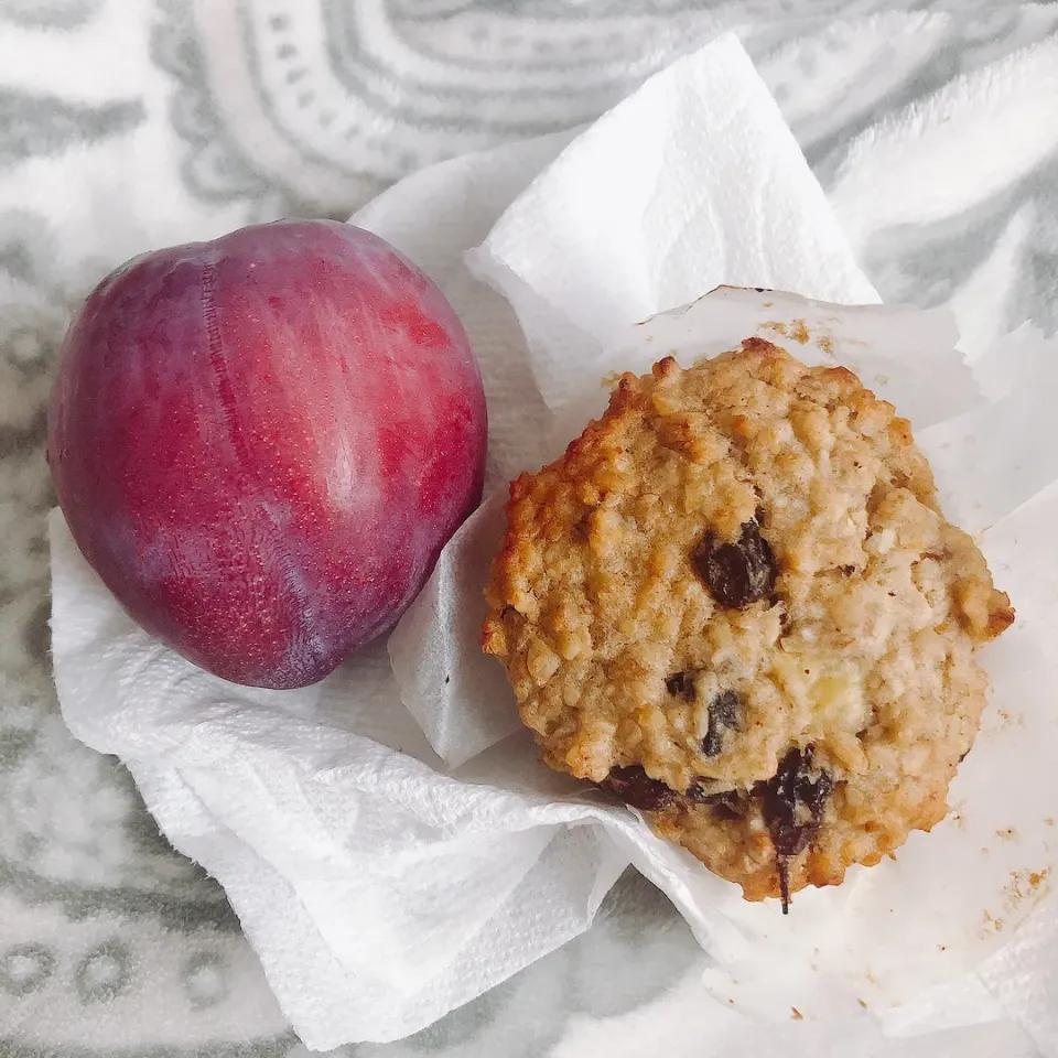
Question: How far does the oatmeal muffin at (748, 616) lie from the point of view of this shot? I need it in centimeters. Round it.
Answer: Measured from the camera, the oatmeal muffin at (748, 616) is 20 cm away.

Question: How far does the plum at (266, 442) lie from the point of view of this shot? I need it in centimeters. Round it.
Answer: Measured from the camera, the plum at (266, 442) is 21 cm away.

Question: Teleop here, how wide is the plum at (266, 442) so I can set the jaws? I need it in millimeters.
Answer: The physical width of the plum at (266, 442) comes out to 57 mm.

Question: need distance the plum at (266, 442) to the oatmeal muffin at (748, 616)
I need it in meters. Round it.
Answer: The vector from the plum at (266, 442) to the oatmeal muffin at (748, 616) has a length of 0.06 m.

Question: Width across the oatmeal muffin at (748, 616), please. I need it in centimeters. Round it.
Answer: The width across the oatmeal muffin at (748, 616) works out to 7 cm.

